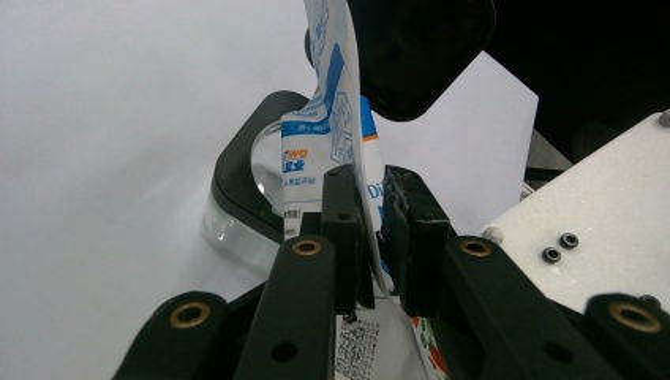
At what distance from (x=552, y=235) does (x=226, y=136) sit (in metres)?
0.209

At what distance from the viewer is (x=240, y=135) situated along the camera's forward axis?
158 mm

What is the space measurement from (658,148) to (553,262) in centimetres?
5.3

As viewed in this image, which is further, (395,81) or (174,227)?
(174,227)

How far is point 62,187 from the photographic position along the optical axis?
0.628 ft

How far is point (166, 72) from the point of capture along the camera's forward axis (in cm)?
24.8

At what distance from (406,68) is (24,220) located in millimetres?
212

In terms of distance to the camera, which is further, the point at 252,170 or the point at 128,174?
the point at 128,174

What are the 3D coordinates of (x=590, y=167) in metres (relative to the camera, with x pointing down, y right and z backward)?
(-0.007, 0.082, -0.110)

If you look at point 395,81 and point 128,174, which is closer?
point 395,81

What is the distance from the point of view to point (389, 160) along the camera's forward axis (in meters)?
0.301

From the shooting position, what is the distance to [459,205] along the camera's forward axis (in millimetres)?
315

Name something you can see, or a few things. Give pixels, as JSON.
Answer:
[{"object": "clear container", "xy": [252, 186]}]

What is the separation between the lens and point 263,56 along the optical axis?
0.291 meters

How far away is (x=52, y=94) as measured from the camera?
8.26 inches

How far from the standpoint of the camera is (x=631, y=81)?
2.544ft

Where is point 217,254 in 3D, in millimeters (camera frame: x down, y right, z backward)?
(39, -73, -211)

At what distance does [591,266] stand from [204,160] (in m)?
0.215
